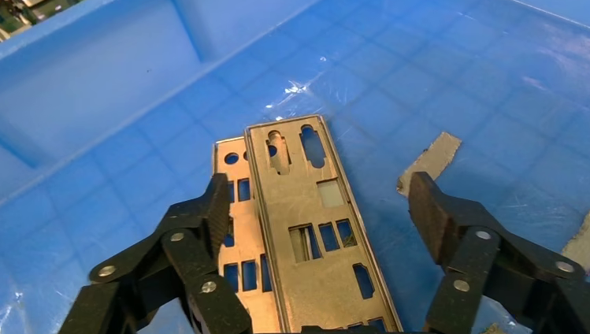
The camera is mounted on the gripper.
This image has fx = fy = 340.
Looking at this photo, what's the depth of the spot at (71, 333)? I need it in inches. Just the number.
3.1
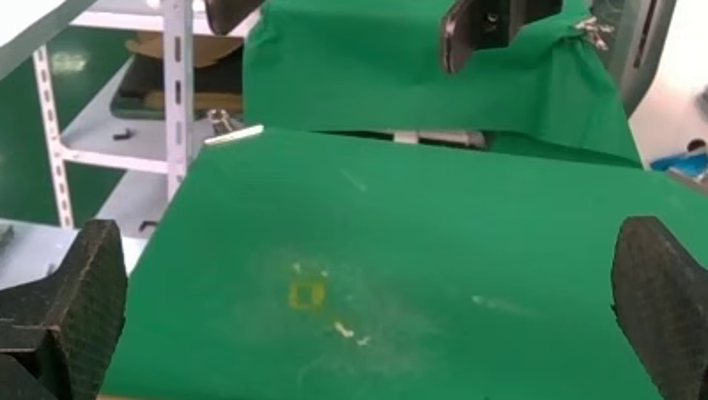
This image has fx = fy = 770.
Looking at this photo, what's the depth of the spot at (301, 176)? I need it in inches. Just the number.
33.4
